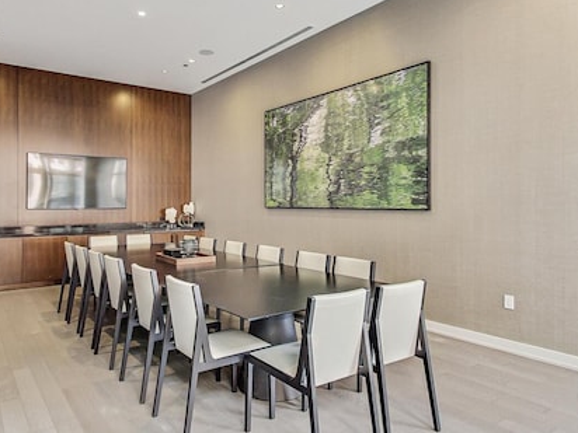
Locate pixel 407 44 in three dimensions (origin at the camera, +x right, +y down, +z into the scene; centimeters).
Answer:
(121, -181, 460)

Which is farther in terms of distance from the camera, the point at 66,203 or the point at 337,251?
the point at 66,203

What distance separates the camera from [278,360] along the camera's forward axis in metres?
2.33

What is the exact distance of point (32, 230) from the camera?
6.10m

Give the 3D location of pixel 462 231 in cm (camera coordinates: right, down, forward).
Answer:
(158, 14, 421)

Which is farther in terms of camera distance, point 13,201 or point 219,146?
point 219,146

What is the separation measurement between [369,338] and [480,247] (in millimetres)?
2133

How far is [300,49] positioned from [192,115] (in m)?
3.09

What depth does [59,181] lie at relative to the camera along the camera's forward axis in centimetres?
657

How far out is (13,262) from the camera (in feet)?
18.8

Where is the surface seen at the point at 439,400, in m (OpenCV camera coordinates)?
(0.95, 1.18, 2.94)

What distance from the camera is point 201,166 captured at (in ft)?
25.9

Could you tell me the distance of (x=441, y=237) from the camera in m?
4.36

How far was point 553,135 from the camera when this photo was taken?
144 inches

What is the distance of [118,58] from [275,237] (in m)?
3.48

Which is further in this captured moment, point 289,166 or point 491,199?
point 289,166

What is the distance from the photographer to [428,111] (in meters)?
4.42

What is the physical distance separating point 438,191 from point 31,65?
599 centimetres

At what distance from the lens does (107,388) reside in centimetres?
285

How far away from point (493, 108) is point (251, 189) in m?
3.69

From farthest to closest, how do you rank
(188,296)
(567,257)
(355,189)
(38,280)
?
(38,280)
(355,189)
(567,257)
(188,296)

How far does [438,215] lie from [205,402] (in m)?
2.84

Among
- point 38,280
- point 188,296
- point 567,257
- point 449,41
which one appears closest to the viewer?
point 188,296
